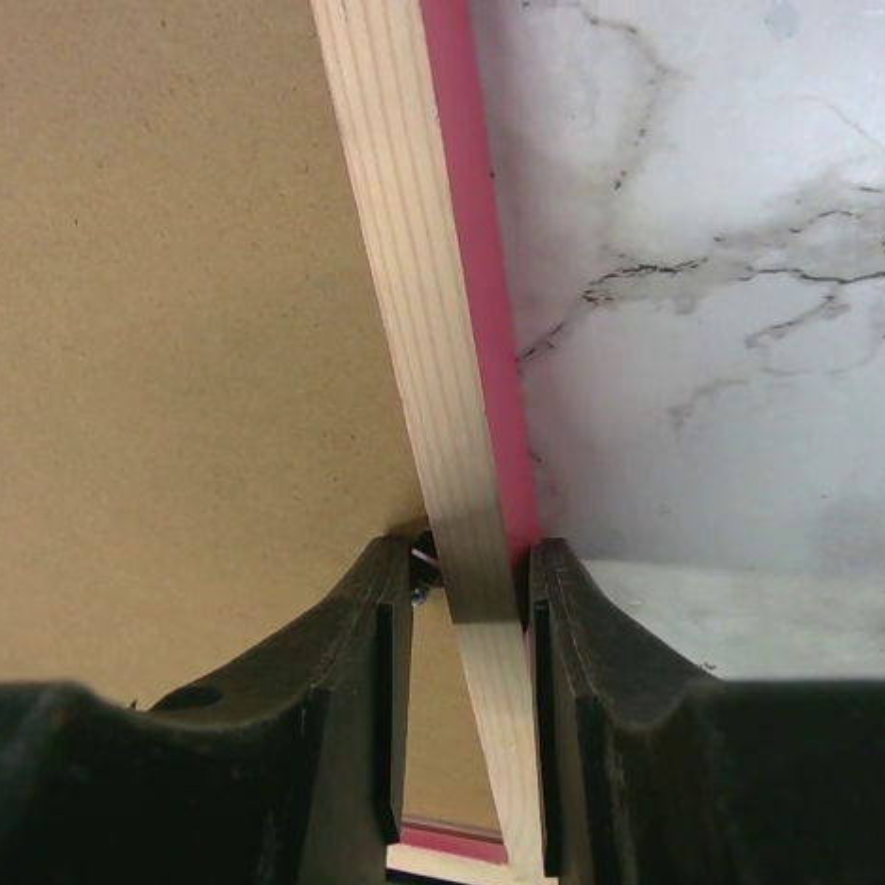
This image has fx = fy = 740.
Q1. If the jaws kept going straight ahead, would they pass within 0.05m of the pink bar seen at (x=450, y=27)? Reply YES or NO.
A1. NO.

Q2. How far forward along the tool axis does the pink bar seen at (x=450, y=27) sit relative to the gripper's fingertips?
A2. 0.027m.

